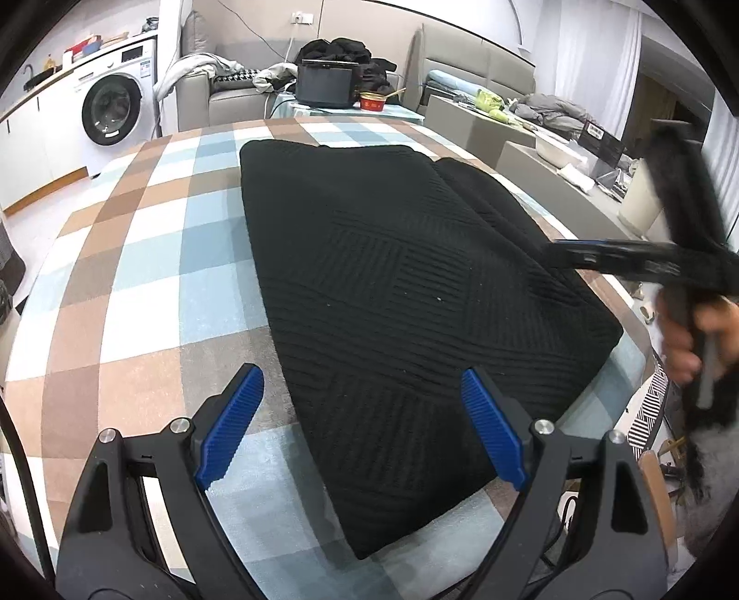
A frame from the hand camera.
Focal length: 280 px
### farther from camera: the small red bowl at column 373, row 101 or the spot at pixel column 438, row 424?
My answer is the small red bowl at column 373, row 101.

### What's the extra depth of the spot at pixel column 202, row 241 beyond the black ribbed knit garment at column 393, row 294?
That's about 1.7 inches.

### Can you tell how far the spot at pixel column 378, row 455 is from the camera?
5.1 inches.

